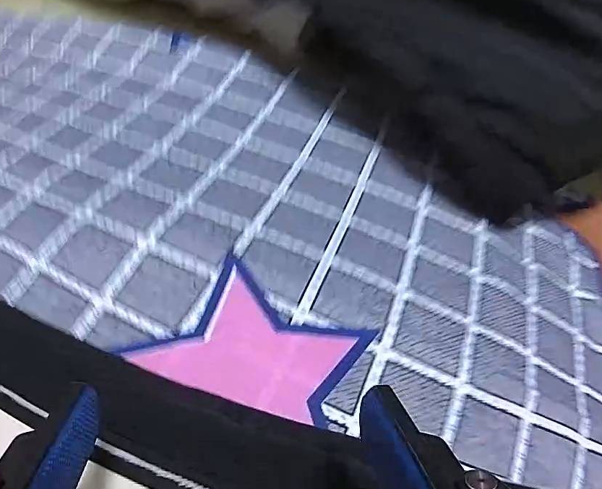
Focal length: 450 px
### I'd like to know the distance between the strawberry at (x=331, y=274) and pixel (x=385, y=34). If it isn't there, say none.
none

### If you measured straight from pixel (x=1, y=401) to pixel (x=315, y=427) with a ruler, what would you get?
11.9 centimeters.

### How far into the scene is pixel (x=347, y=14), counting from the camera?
28.2 centimeters.

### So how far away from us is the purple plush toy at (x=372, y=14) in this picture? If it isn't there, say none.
none

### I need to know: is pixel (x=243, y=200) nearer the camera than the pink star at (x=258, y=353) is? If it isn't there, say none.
Nope.

